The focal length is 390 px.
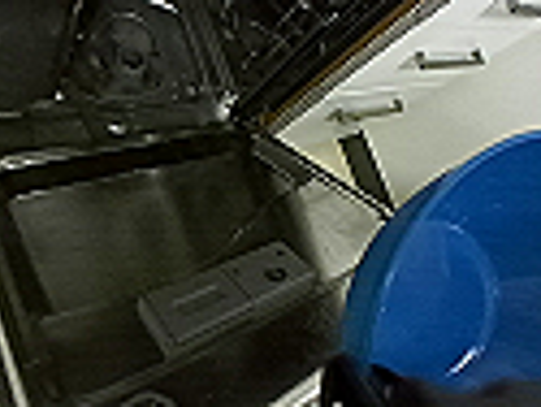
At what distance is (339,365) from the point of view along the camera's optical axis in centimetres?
13.0

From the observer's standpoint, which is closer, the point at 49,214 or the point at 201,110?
the point at 49,214

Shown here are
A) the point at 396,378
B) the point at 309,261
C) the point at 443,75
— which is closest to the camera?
the point at 396,378

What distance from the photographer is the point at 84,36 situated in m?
0.88

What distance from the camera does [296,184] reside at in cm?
76.7

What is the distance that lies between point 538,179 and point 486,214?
3.2cm

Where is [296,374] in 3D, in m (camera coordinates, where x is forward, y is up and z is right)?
(0.393, -0.172, 0.026)

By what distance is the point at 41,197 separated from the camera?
0.67 m

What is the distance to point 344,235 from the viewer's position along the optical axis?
62.7 centimetres

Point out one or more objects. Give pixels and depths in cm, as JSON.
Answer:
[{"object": "blue bowl", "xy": [512, 270], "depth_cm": 23.6}, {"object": "detergent box", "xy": [227, 296], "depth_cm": 47.1}]

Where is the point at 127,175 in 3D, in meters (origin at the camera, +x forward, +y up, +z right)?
(0.756, 0.054, -0.271)

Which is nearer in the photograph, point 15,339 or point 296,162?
point 15,339

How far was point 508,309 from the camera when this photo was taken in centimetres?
24.1

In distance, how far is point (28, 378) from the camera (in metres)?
0.37

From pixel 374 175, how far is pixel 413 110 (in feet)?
0.85

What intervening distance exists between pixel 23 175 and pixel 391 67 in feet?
2.32

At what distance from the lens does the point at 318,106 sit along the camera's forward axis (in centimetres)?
84.0

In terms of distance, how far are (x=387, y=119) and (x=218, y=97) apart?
553 millimetres
